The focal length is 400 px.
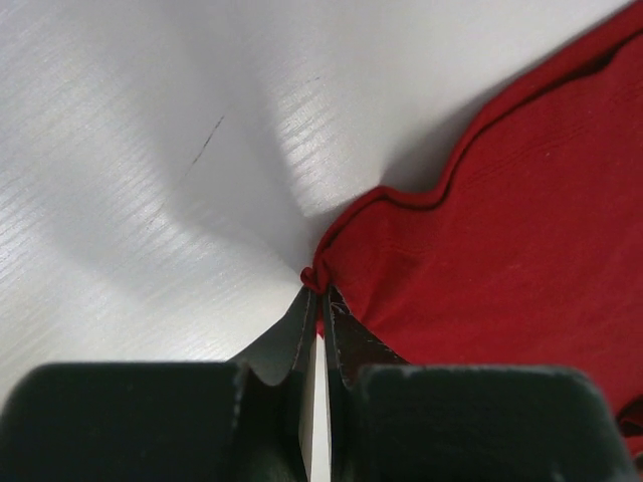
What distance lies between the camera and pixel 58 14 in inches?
3.23

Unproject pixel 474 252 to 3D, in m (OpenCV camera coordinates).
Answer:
(0.060, 0.002, 0.155)

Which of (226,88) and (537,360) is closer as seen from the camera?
(226,88)

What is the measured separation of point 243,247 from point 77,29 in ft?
0.246

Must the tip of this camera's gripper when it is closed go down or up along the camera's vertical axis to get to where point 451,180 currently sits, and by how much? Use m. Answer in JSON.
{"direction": "up", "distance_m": 0.040}

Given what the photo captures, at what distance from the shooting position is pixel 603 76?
4.90 inches

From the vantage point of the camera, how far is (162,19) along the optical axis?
87 millimetres

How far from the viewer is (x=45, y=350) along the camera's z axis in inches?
5.55

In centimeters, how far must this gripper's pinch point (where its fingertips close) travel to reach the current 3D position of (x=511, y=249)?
8.2

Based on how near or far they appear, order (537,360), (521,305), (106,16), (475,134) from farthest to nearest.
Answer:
(537,360)
(521,305)
(475,134)
(106,16)

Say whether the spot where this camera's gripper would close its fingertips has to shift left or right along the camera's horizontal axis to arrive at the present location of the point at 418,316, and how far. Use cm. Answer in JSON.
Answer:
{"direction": "right", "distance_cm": 4.2}

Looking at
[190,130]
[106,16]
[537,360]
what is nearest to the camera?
[106,16]

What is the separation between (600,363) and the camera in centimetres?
25.0

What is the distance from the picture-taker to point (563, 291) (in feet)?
0.618

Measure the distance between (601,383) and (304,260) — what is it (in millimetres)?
258

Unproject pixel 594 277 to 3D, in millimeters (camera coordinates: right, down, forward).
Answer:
(134, 15, 189)

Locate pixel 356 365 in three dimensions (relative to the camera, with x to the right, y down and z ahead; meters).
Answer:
(0.006, 0.022, 0.073)

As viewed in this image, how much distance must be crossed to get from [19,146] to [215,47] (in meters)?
0.056

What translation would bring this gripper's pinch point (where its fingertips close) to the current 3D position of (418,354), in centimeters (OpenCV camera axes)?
(4.7, 3.5, 3.6)

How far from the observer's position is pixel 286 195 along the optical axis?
12.6cm

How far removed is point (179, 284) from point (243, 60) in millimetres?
79

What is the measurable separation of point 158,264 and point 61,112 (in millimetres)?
54

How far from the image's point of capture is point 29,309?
12.8 centimetres

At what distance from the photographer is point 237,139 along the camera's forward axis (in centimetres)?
11.0

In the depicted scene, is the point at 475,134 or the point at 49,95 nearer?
the point at 49,95

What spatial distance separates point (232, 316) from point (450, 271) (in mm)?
90
